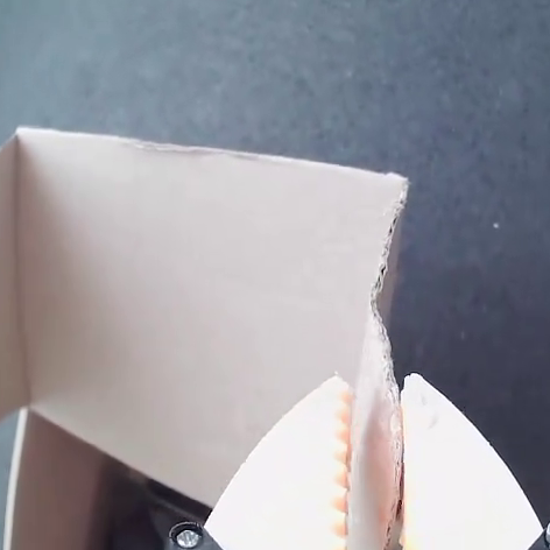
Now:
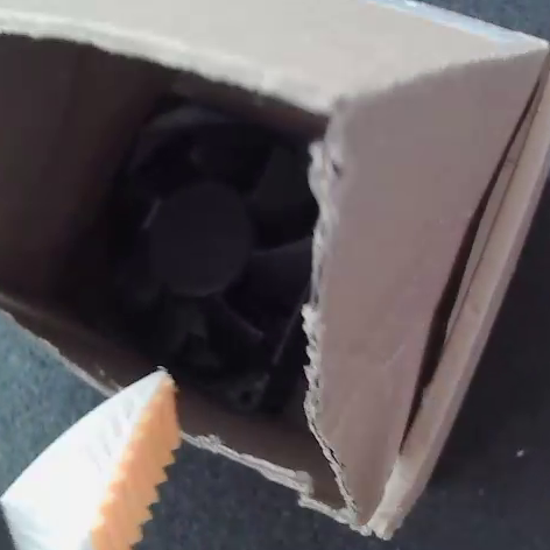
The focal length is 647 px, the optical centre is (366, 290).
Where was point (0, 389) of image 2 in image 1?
out of view
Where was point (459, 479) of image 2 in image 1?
out of view
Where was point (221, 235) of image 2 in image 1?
out of view
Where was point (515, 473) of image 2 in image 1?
out of view
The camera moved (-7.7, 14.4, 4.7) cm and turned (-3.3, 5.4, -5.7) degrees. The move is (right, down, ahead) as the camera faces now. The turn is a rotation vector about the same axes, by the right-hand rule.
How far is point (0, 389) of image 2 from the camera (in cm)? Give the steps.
In image 1: out of view, so can't triangulate
Depth by eye ≈ 26.3 cm
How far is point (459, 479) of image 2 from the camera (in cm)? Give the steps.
In image 1: out of view, so can't triangulate
Depth by eye ≈ 22.1 cm
